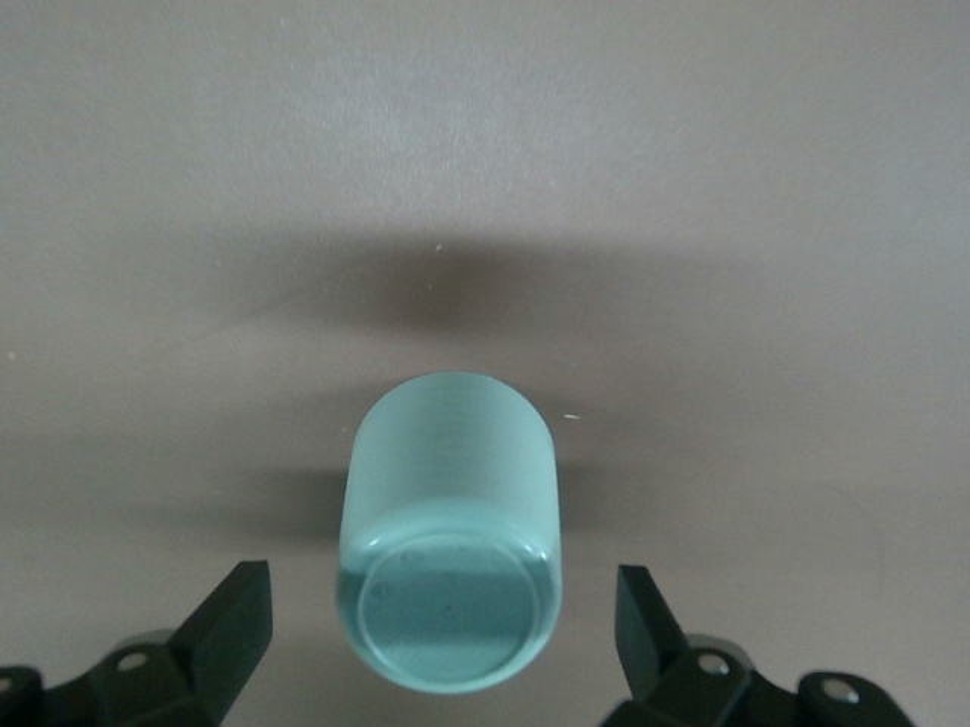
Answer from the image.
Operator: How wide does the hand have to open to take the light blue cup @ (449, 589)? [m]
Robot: 0.055 m
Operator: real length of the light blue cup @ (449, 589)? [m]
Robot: 0.100 m
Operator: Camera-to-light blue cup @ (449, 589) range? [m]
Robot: 0.138 m
